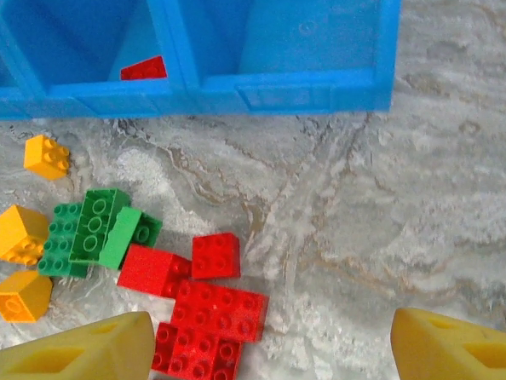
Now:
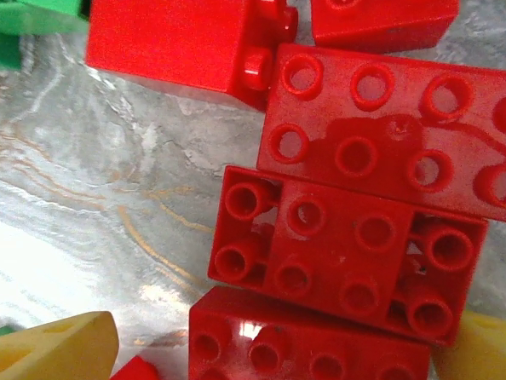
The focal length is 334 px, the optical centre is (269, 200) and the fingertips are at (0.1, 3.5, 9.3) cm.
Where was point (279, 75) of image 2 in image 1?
[179, 290]
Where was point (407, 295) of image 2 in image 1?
[215, 370]
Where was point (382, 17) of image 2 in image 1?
[212, 273]
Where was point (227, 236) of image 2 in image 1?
[157, 349]
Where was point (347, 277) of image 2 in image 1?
[194, 364]
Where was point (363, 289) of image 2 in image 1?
[200, 369]
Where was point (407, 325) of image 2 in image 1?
out of view
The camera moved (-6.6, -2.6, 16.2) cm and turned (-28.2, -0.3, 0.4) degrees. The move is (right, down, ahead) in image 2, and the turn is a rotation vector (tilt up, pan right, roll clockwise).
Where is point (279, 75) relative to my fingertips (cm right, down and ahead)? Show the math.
In image 1: (179, 290)
Lens distortion: small
Corrected for the turn = (179, 290) rotated by (28.2, 0.3, -0.4) degrees = (182, 123)
Parallax in x = 182 − 279 = -97 px
Pixels from centre = 182 − 269 = -87 px
Depth = (focal length × move right − pixels from centre × move ahead) ÷ parallax = (334 × (-6.6) − (-87) × 16.2) ÷ (-97) = (-2204.4 − (-1409.4)) ÷ (-97) = -795 ÷ (-97) = 8.2 cm
Right of the camera = (x − centre x) × depth ÷ focal length = (279 − 269) × 8.2 ÷ 334 = 0.2 cm
Down from the camera = (y − centre y) × depth ÷ focal length = (75 − 200) × 8.2 ÷ 334 = -3.1 cm
From the fingertips = (right, down, depth) − fingertips = (0.2, -3.1, 8.2) − (0.1, 3.5, 9.3) = (0.1, -6.6, -1.1) cm
Between the fingers? no
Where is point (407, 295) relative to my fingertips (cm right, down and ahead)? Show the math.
In image 1: (215, 370)
Lens distortion: small
Corrected for the turn = (215, 370) rotated by (28.2, 0.3, -0.4) degrees = (223, 193)
Parallax in x = 223 − 407 = -184 px
Pixels from centre = 223 − 269 = -46 px
Depth = (focal length × move right − pixels from centre × move ahead) ÷ parallax = (334 × (-6.6) − (-46) × 16.2) ÷ (-184) = (-2204.4 − (-745.2)) ÷ (-184) = -1459.2 ÷ (-184) = 7.9 cm
Right of the camera = (x − centre x) × depth ÷ focal length = (407 − 269) × 7.9 ÷ 334 = 3.3 cm
Down from the camera = (y − centre y) × depth ÷ focal length = (295 − 200) × 7.9 ÷ 334 = 2.2 cm
From the fingertips = (right, down, depth) − fingertips = (3.3, 2.2, 7.9) − (0.1, 3.5, 9.3) = (3.2, -1.3, -1.4) cm
Between the fingers? maybe
